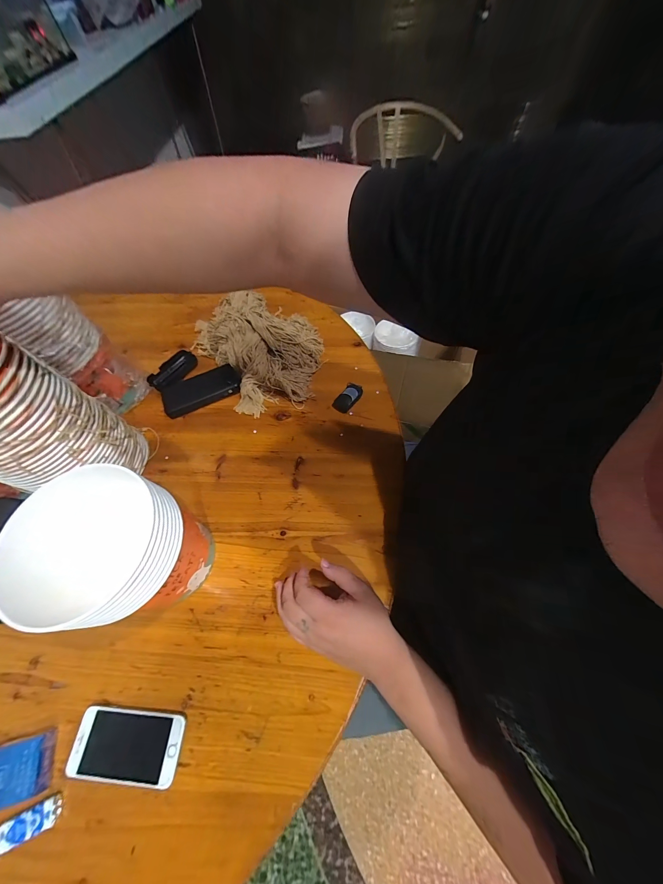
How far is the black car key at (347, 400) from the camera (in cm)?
58.1
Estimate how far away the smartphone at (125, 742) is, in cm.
35.3
